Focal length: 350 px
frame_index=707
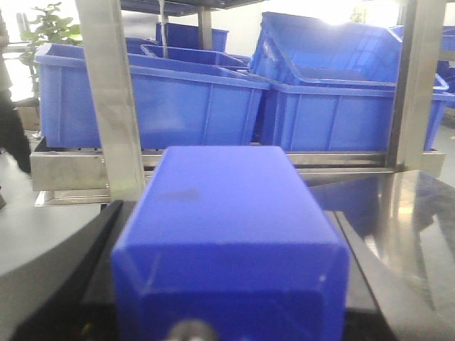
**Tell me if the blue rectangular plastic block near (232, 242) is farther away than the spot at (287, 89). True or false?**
false

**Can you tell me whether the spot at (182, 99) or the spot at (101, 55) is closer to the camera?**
the spot at (101, 55)

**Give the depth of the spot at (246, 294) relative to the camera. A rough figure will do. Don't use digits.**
sixty-five millimetres

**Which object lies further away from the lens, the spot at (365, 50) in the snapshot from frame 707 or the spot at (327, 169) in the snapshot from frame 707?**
the spot at (365, 50) in the snapshot from frame 707

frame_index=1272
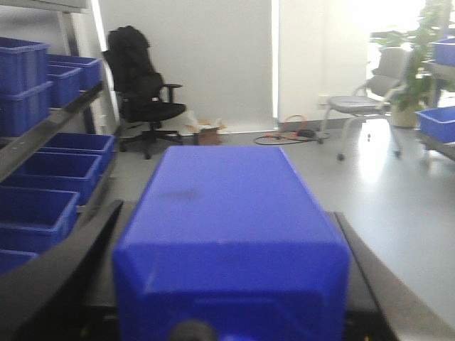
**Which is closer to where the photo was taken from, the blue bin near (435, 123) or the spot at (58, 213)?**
the spot at (58, 213)

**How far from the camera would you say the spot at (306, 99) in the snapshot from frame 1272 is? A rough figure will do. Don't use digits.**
three thousand four hundred seventy-four millimetres

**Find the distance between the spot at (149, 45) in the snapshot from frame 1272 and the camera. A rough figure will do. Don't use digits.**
three thousand one hundred sixty millimetres

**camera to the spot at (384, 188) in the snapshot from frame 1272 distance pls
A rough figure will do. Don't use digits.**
two thousand three hundred sixty-two millimetres

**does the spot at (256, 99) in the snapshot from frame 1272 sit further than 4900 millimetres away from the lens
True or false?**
false

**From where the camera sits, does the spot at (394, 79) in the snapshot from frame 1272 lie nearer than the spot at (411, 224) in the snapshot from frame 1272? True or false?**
false

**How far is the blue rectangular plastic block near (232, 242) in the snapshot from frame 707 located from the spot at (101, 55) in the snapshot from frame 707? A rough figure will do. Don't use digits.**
five hundred forty-two millimetres

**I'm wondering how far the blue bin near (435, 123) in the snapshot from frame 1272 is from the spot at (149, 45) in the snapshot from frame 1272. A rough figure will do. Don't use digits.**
two thousand three hundred eighty millimetres

